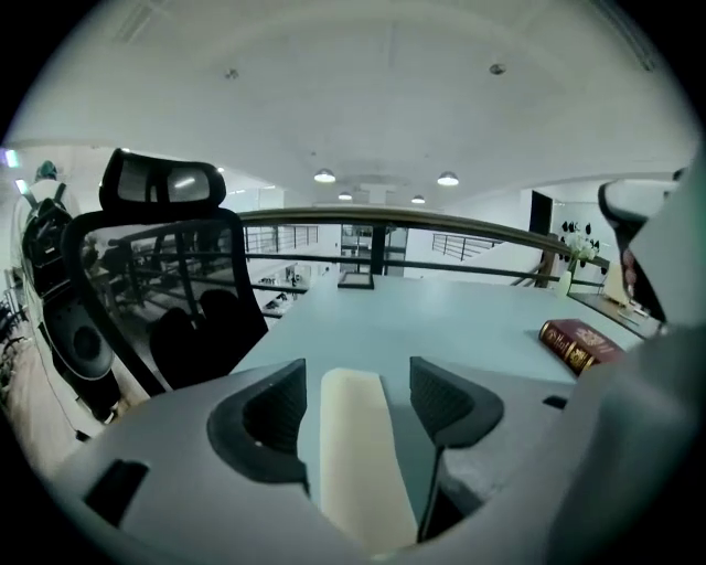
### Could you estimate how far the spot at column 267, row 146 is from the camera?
roughly 278.1 cm

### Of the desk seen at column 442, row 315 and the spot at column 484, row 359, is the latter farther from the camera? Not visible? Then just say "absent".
no

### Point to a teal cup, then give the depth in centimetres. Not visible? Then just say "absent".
absent

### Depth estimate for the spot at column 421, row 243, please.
roughly 649.3 cm

